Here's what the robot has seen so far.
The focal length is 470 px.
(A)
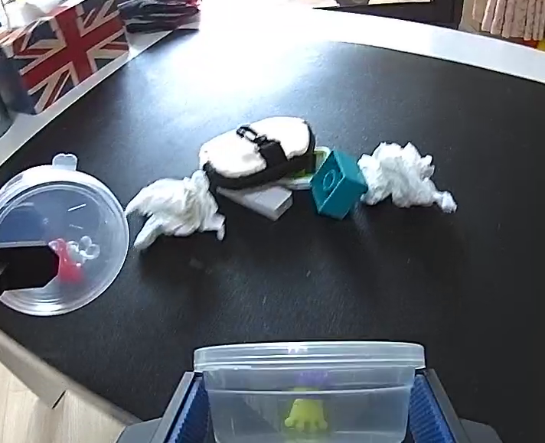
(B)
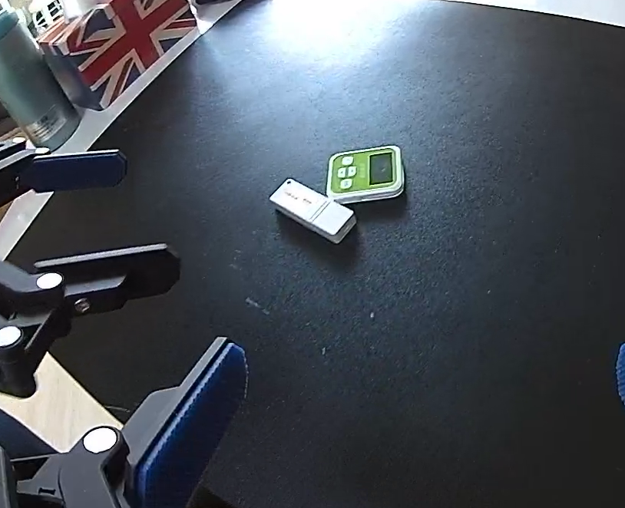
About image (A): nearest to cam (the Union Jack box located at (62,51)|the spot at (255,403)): the spot at (255,403)
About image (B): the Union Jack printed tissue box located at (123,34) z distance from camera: 17.7 inches
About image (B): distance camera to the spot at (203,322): 10.9 inches
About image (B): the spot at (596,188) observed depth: 9.4 inches
